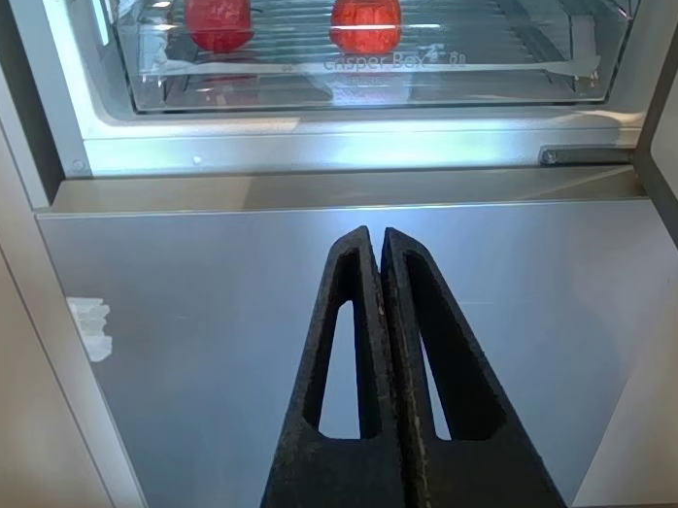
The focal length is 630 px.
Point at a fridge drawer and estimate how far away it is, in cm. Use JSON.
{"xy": [371, 23], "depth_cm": 61.2}
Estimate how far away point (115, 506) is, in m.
1.054
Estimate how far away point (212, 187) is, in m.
0.601
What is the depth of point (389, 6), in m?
0.607
